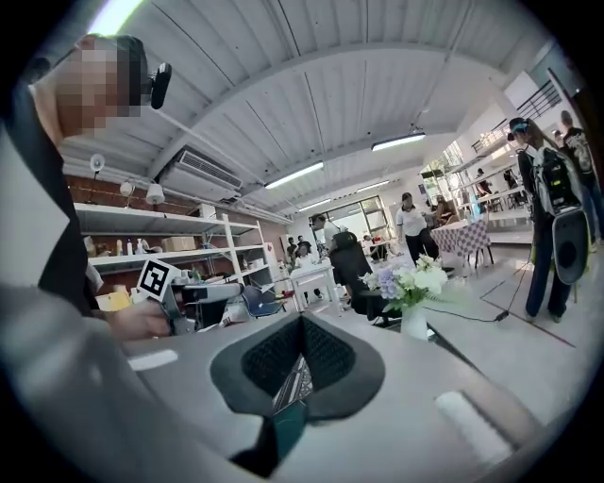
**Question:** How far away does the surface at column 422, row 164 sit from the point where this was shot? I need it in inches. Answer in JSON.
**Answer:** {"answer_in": 138}

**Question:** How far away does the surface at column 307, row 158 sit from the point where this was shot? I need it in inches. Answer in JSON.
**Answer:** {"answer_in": 107}

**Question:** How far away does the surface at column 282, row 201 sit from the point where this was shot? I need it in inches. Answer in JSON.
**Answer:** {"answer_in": 182}

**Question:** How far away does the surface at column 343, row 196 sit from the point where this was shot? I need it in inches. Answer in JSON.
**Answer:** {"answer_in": 189}

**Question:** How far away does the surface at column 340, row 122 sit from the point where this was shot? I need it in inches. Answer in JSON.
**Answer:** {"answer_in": 73}

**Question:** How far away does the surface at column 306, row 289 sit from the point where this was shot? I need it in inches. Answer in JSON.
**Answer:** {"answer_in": 80}

